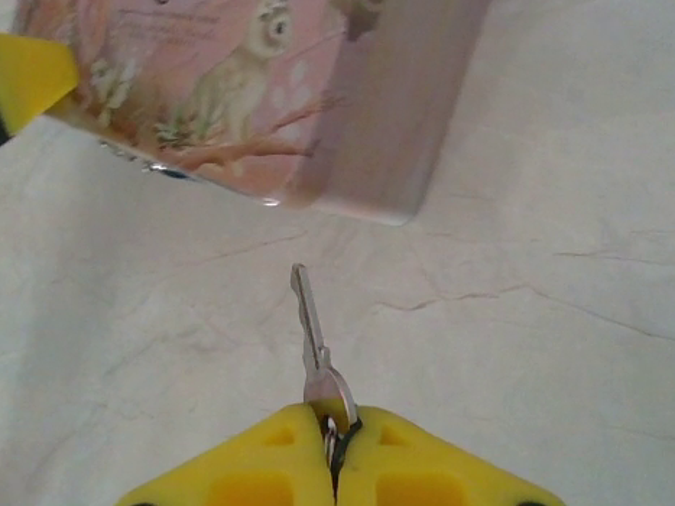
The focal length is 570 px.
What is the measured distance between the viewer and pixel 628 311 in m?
0.198

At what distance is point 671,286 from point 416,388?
0.344 ft

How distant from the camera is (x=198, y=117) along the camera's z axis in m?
0.210

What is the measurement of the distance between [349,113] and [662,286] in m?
0.120

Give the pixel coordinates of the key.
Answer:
[308,318]

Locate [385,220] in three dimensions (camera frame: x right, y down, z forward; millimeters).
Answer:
(20, -14, 242)

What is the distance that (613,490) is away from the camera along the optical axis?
0.199 m

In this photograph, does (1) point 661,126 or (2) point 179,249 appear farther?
(2) point 179,249

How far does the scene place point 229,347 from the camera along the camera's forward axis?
0.313 metres

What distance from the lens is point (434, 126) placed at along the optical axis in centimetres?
23.4

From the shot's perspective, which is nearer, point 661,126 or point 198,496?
point 198,496

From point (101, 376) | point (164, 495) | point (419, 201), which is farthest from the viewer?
point (101, 376)

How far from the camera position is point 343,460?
75 millimetres

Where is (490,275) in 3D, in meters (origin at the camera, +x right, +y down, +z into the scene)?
(0.061, 0.009, 0.228)

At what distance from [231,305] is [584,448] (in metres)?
0.186

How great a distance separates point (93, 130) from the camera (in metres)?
0.255

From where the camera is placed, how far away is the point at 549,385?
21.2 centimetres

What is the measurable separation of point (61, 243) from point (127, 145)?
0.230m
